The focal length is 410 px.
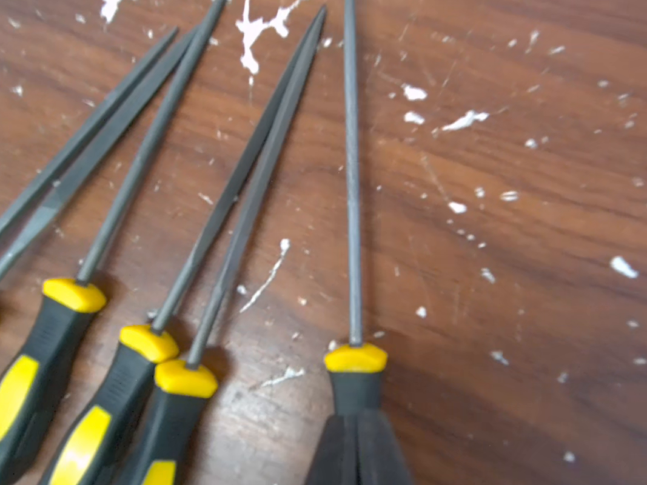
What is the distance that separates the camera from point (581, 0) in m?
0.128

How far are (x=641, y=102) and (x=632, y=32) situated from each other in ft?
0.074

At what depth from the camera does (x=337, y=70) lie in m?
0.139

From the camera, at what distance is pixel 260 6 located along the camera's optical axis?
0.478 ft

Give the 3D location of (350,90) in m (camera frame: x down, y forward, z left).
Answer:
(-0.048, 0.134, -0.010)

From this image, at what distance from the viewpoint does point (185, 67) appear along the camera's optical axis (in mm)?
145

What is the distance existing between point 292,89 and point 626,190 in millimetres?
110

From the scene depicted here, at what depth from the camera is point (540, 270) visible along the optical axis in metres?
0.124

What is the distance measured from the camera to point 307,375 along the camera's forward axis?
0.432 ft

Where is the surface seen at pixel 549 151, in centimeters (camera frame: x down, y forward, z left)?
(-2.7, 12.6, -7.2)

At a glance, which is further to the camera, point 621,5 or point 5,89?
point 5,89

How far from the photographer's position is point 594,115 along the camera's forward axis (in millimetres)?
125

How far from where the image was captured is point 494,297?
4.92 inches

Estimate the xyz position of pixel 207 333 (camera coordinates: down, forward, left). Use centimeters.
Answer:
(2.6, 13.1, 3.6)

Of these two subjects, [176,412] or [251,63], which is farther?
[251,63]

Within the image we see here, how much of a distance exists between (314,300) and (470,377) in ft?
0.168

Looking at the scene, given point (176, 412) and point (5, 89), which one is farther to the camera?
point (5, 89)

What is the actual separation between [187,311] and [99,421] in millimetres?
36

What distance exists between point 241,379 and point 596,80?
14.4 cm

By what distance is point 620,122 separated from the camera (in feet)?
0.405

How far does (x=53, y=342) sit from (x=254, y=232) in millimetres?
70
